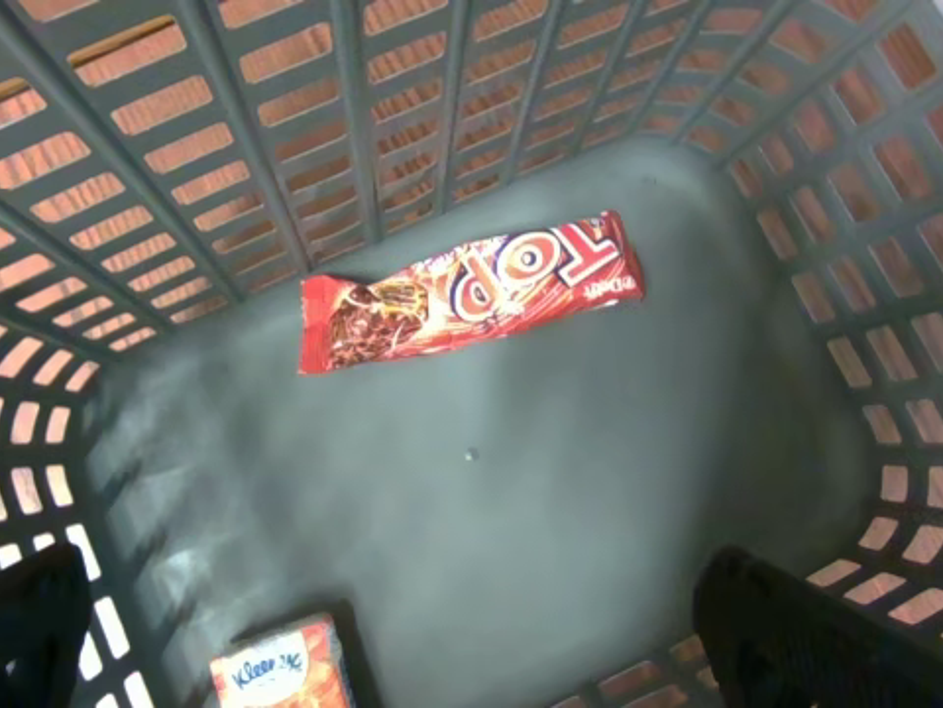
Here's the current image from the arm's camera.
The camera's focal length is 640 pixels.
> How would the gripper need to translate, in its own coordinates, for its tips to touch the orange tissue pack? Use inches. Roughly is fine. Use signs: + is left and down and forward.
[2, 7, 5]
